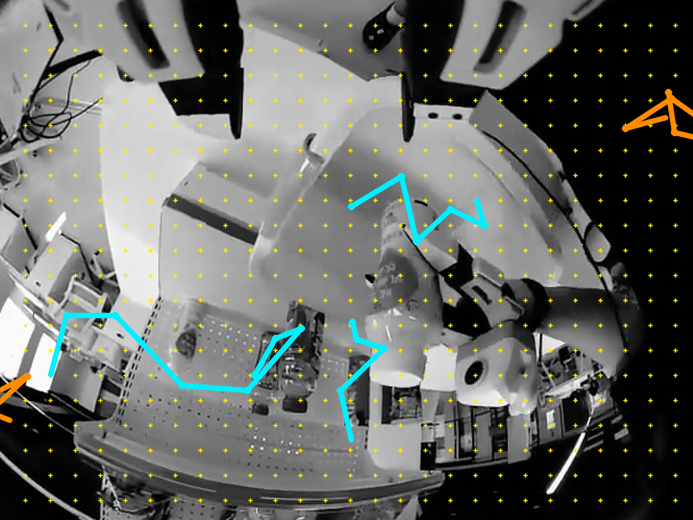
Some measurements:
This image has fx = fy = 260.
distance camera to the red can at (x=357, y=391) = 63 cm.
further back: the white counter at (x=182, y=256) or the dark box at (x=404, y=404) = The dark box.
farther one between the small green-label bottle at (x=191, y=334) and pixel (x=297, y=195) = The small green-label bottle at (x=191, y=334).
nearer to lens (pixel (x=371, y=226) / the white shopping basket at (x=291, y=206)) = The white shopping basket at (x=291, y=206).
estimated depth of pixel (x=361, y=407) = 60 cm.
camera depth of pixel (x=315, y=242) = 42 cm.
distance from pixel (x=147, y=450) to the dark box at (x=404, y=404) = 53 cm.
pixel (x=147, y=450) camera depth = 27 cm.
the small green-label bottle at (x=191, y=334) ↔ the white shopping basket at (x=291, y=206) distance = 42 cm.
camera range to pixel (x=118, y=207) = 49 cm.
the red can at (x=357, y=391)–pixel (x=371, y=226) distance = 43 cm.
